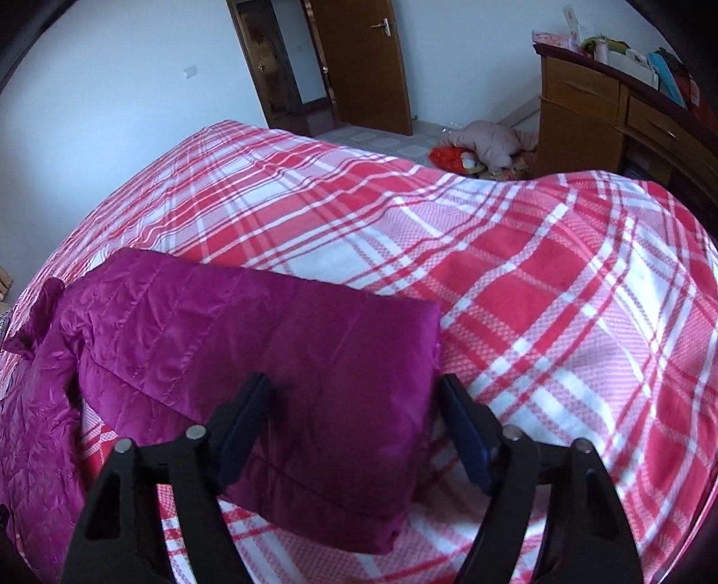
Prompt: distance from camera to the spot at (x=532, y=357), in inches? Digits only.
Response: 3.9

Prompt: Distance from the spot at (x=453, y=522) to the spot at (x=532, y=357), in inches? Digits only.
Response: 3.0

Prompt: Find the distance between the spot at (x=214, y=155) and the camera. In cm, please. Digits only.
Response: 49.7

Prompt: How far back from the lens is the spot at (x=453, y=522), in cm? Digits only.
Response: 7.5

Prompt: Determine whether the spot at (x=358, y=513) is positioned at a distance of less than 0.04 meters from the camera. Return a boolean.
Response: false

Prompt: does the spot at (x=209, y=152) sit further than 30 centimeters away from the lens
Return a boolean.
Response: true

